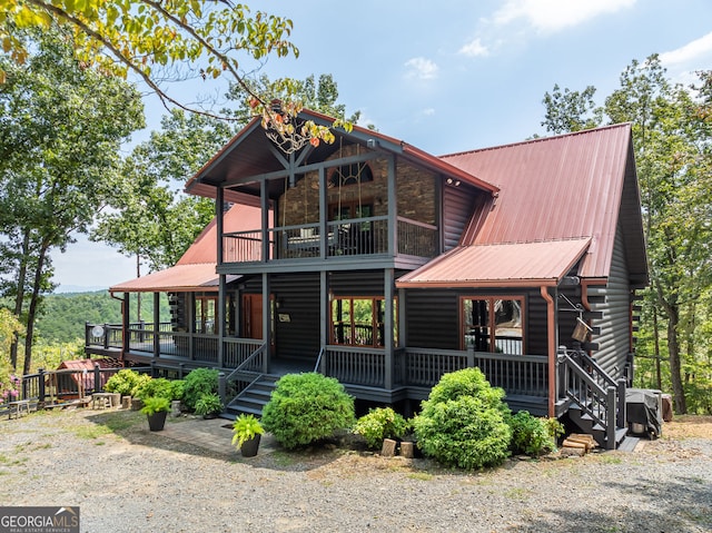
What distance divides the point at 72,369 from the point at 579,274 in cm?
1522

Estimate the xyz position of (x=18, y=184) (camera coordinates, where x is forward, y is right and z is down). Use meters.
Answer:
(20.41, -14.94, -3.64)

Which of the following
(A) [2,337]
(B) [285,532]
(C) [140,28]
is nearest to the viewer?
(C) [140,28]

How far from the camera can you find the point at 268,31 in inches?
206

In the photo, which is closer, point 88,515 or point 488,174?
point 88,515

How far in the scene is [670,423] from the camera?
12.9m

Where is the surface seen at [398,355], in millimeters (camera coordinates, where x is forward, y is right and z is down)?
(11242, 1044, 2170)

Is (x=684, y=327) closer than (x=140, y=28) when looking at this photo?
No

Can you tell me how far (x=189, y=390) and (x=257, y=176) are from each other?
6.26 meters

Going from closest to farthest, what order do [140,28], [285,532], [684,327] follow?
[140,28], [285,532], [684,327]

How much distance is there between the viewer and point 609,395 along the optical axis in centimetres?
929

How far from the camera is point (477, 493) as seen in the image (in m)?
6.85

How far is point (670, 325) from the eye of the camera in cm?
2136

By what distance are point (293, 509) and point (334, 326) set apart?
344 inches

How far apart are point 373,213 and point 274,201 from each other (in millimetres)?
4237

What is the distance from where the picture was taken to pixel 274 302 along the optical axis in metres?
16.9

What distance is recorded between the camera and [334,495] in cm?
709

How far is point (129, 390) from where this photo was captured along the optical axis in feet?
47.1

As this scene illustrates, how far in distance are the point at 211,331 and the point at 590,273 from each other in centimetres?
1472

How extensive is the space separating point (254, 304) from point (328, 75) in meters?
21.1

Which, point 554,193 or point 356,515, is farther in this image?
point 554,193

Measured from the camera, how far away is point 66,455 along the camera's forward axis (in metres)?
9.50

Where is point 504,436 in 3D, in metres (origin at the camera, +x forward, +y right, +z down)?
(8.19, 2.64, 3.02)
